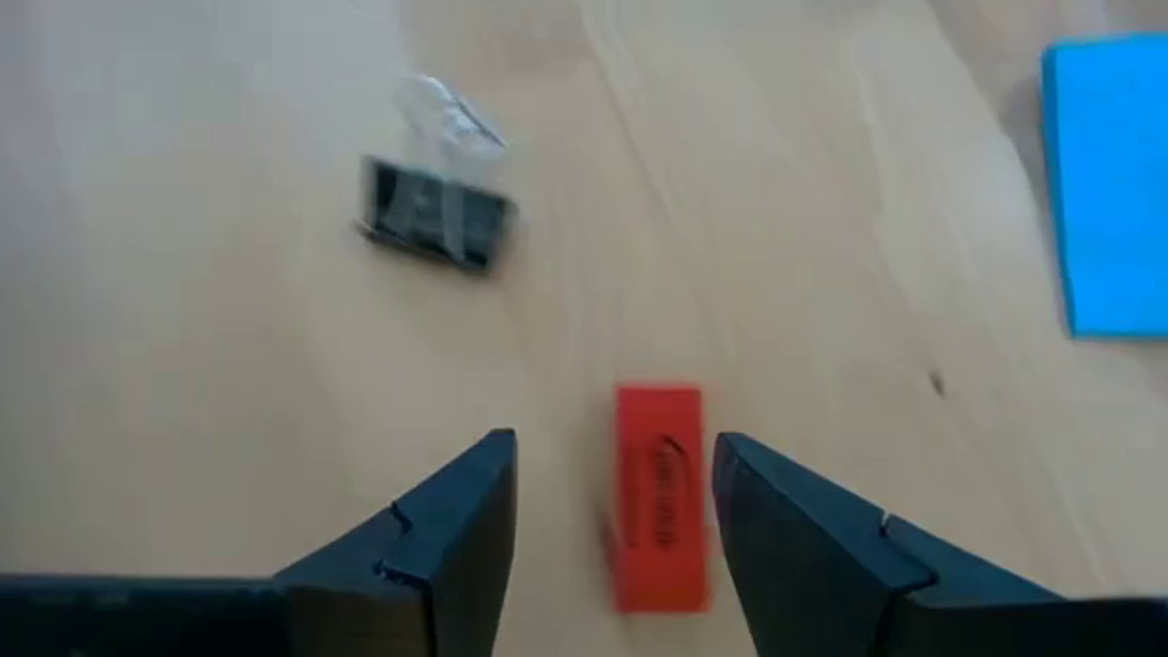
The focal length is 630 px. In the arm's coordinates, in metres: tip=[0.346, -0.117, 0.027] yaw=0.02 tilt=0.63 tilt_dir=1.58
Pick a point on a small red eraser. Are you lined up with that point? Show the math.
Small red eraser: pixel (661, 497)
Where the gripper would land if lowered straight down: (600, 480)
Offset right in the image ~ 0.012 m
Offset up in the image ~ -0.005 m
Image right, in the arm's axes = (cos(yaw), sin(yaw)) = (cos(0.02), sin(0.02)) = (1.000, 0.020)
Image up, in the arm's axes = (-sin(yaw), cos(yaw)) = (-0.020, 1.000)
Move = offset right * image right + offset up * image up = 0.012 * (1.000, 0.020) + (-0.005) * (-0.020, 1.000) = (0.012, -0.005) m
New position = tip + move = (0.346, -0.117) + (0.012, -0.005) = (0.358, -0.122) m
Length of the move = sqrt(0.012**2 + (-0.005)**2) = 0.013 m
Lined up (within 0.02 m)? 0.013 < 0.02, so yes
